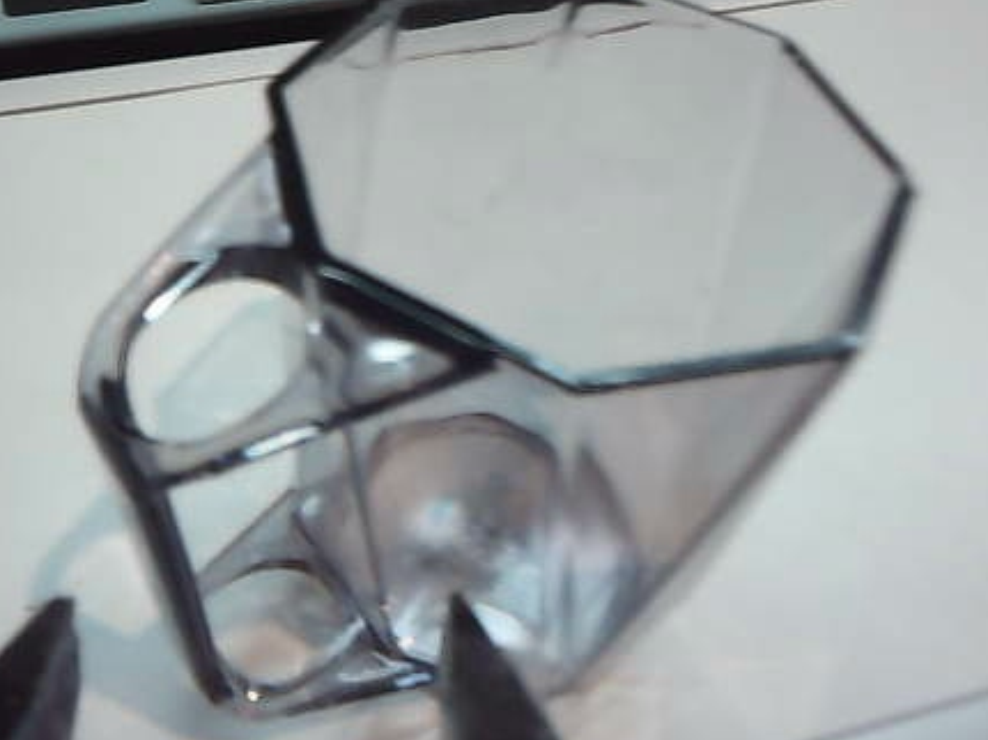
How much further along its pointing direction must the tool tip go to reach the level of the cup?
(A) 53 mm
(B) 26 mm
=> B
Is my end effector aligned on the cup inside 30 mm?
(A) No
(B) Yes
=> B
